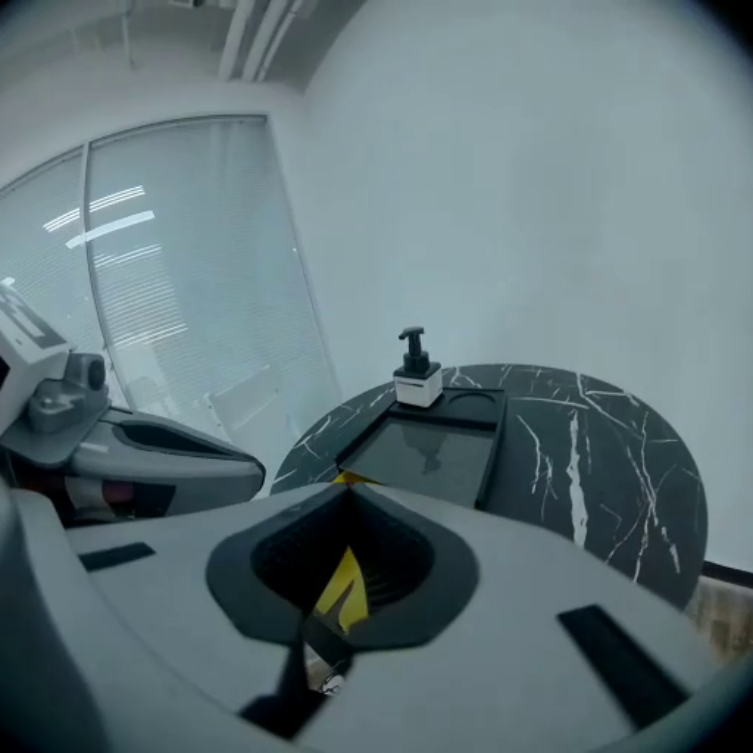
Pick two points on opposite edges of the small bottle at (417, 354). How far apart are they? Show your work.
Actual size ≈ 14.0 cm
Opposite edges: (417, 327), (417, 406)
Size in pixels = 406 - 327 = 79 px
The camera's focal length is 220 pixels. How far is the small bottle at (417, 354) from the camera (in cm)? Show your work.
Depth = focal length × actual size / size in pixels = 220 × 14.0 / 79 = 39.0 cm
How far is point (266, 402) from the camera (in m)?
0.898
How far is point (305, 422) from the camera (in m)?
1.321
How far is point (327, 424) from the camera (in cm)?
59.6
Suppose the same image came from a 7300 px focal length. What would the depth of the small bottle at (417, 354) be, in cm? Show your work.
Depth = focal length × actual size / size in pixels = 7300 × 14.0 / 79 = 1293.7 cm
